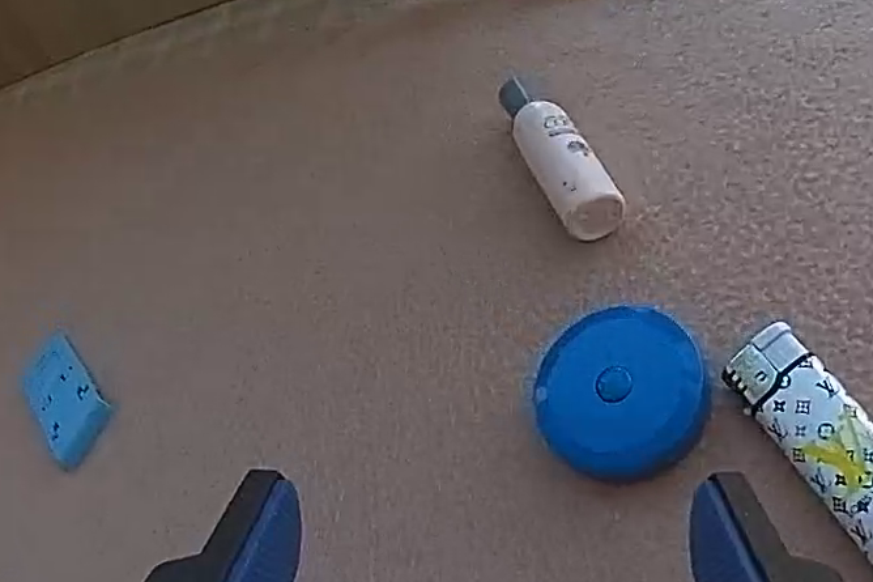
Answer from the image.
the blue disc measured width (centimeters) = 5.0
